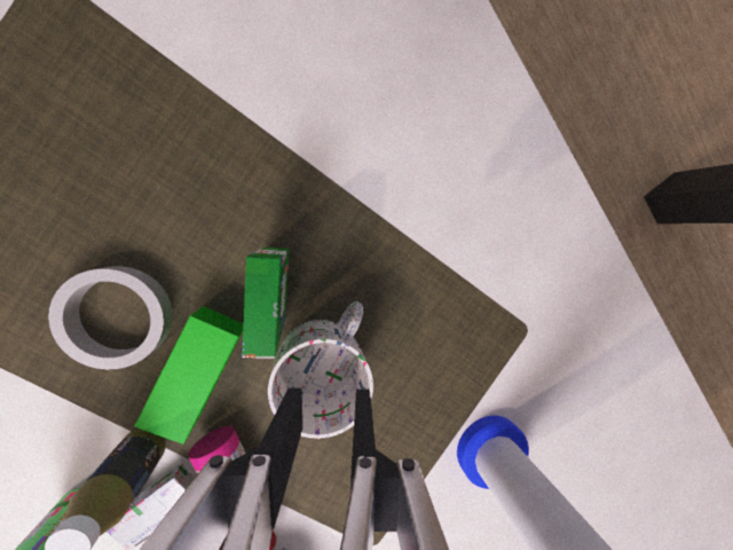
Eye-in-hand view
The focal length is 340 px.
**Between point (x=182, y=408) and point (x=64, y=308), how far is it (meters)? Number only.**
0.14

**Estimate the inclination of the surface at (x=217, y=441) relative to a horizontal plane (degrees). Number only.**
89

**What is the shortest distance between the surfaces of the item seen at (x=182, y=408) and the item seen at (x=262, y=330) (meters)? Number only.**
0.02

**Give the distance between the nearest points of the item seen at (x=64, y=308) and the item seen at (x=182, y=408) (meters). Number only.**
0.02

